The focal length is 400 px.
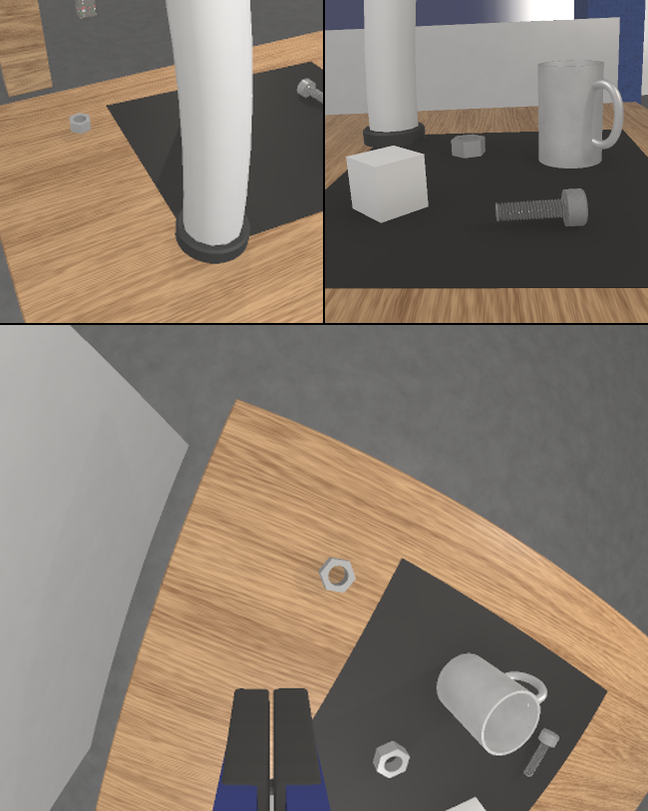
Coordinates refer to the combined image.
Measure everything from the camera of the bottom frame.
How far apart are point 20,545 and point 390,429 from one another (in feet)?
3.22

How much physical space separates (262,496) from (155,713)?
27.2 cm

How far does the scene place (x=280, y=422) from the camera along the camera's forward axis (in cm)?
39.2

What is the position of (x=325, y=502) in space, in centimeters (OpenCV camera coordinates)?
(0.1, -6.7, 41.0)

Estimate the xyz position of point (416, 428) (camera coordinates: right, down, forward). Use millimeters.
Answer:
(279, -409, 1112)

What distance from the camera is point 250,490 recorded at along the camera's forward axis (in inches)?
15.58

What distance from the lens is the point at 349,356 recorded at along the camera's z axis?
3.455 feet

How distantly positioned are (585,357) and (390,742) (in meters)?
1.58

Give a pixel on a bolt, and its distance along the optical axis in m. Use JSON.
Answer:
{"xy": [538, 753], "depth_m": 0.487}

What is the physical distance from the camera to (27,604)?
42.5 cm

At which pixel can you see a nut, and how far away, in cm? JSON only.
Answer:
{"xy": [344, 582], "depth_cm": 41.2}

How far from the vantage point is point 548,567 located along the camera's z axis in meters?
0.47

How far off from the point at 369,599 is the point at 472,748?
0.874ft

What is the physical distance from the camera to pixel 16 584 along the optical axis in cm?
37.9

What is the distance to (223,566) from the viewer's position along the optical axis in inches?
15.78

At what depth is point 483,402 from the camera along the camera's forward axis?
113.6 cm

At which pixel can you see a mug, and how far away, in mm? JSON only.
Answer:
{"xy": [482, 693], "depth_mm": 372}
